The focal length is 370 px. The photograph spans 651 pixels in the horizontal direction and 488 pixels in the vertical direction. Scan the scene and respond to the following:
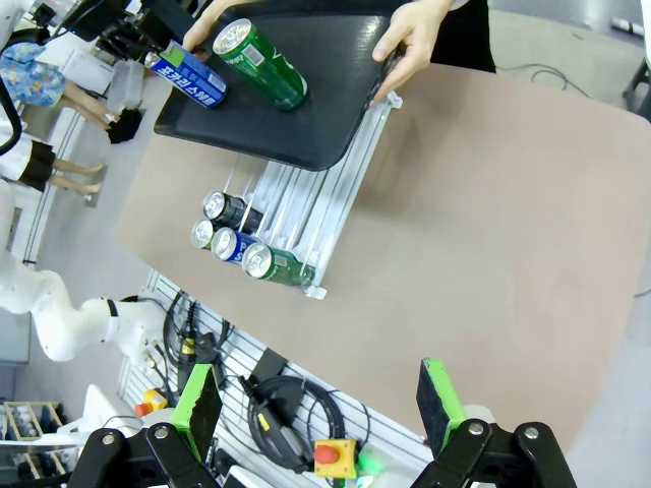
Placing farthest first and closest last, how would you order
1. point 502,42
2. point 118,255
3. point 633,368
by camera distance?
1. point 118,255
2. point 502,42
3. point 633,368

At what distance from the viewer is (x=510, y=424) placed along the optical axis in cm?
44.5

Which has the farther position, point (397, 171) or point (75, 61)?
point (75, 61)

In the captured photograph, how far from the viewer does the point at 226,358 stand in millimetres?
879

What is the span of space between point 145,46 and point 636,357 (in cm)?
154.9

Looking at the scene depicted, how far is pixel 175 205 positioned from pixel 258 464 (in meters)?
0.660

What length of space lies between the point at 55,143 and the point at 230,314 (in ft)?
13.671

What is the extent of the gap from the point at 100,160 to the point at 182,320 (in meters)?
2.893

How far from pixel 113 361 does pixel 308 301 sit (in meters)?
2.423

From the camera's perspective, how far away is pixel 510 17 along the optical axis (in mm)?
1425

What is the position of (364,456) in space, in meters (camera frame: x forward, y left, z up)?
(0.664, -0.075, -0.407)

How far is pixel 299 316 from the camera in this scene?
2.083 feet

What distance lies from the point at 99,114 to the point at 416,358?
3185 mm

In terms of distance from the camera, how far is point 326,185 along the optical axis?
2.131ft

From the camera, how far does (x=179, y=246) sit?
816mm

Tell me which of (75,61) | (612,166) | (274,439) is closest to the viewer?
(612,166)

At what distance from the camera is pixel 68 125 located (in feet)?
11.076

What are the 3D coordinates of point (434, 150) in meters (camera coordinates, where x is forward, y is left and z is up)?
(0.574, -0.177, 0.169)

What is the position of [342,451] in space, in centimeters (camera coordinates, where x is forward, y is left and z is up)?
(63.0, -2.9, -37.3)

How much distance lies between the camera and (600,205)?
0.438 meters

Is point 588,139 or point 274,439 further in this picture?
point 274,439

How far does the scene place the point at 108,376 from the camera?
236.7cm
